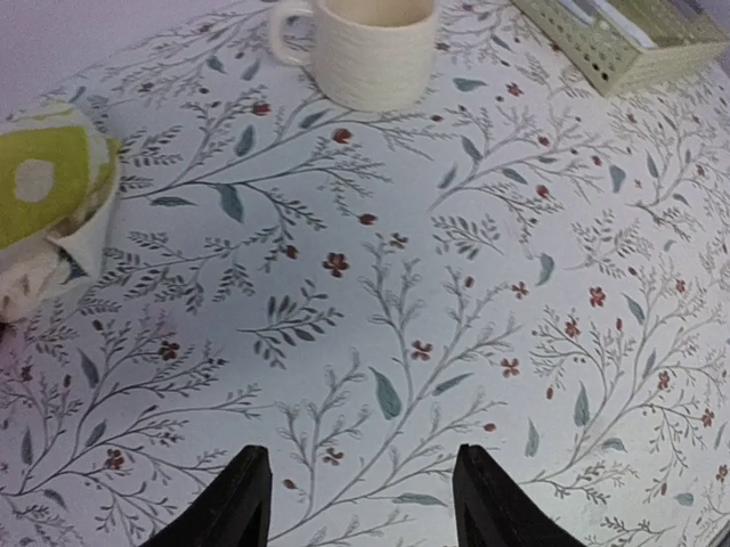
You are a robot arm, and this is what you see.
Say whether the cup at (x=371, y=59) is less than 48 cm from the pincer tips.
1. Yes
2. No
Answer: 1
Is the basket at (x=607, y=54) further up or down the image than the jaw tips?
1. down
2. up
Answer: 2
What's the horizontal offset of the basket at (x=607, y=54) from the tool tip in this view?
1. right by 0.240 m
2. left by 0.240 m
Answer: 1
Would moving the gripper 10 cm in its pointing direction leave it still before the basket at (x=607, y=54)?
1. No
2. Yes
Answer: 2
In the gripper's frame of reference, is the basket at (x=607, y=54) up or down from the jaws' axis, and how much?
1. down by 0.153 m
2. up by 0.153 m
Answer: 2
